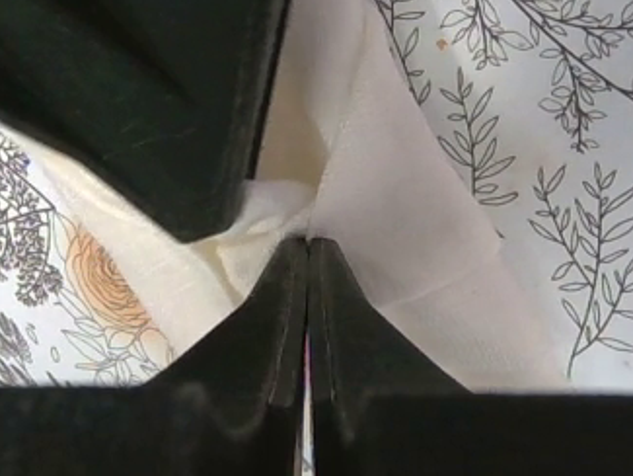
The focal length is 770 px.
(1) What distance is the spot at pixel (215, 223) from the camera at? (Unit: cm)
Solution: 13.8 cm.
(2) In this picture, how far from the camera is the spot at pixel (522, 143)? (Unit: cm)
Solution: 16.7 cm.
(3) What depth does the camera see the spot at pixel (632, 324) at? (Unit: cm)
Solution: 17.2 cm.
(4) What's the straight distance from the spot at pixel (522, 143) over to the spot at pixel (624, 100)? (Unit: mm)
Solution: 23 mm.
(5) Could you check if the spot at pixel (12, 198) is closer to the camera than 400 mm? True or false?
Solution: True.
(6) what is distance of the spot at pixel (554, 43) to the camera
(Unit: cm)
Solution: 15.7 cm.
